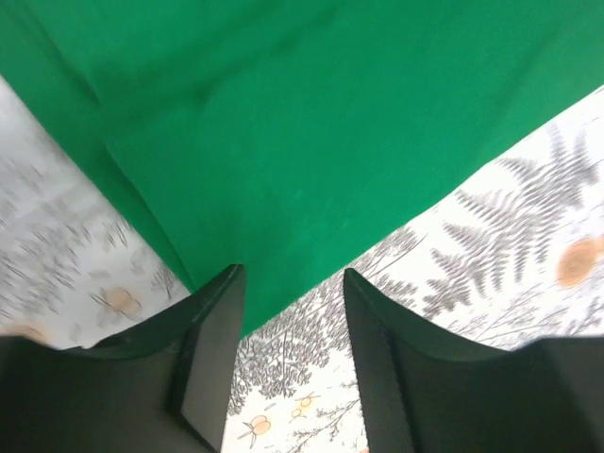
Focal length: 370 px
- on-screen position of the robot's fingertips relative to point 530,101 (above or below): below
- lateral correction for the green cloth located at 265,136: left
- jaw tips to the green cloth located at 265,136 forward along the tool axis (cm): 5.3
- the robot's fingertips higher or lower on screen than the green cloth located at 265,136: lower
